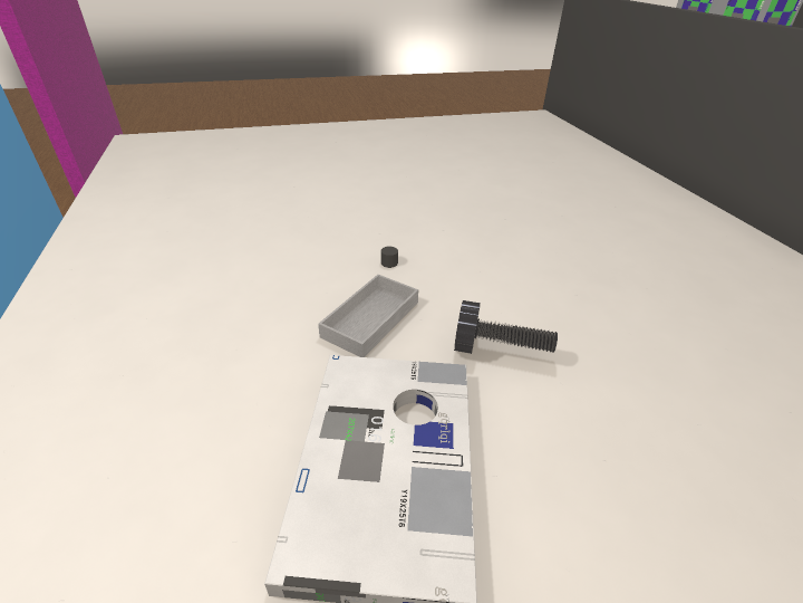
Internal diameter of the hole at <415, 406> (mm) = 36
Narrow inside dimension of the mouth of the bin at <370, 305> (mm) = 47
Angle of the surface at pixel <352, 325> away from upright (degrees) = 90
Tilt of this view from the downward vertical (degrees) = 52
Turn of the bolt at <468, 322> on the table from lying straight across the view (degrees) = 14
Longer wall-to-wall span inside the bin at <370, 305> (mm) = 95
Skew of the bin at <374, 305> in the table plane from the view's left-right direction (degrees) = 58
